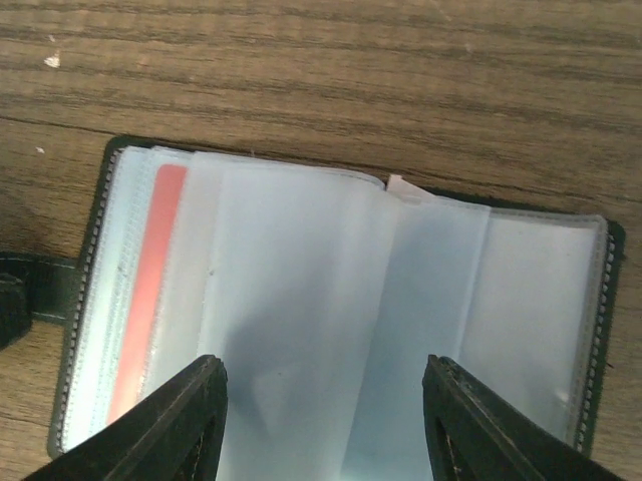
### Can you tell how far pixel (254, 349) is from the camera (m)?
Approximately 0.099 m

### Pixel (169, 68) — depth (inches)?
Approximately 5.0 in

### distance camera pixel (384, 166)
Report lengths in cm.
Approximately 11.9 cm

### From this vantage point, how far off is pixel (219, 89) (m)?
Approximately 0.125 m

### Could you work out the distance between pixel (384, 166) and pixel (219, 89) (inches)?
Approximately 2.3 in

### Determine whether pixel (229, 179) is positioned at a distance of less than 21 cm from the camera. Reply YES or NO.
YES

